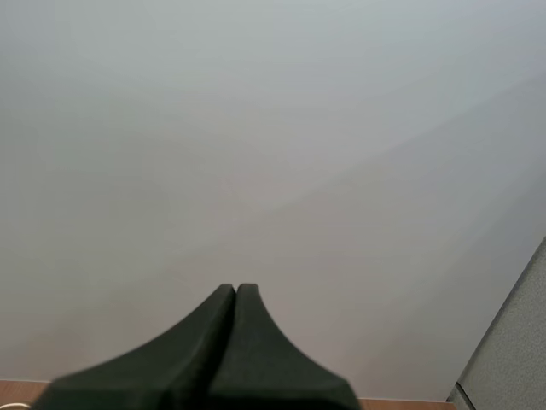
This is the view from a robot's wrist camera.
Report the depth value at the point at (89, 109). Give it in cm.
33.8 centimeters.

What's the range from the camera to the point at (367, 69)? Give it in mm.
327 millimeters.

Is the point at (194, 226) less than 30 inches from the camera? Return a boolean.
True

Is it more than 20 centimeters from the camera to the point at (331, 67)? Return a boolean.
True

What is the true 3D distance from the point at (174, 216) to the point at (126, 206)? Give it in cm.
5.7 centimeters.

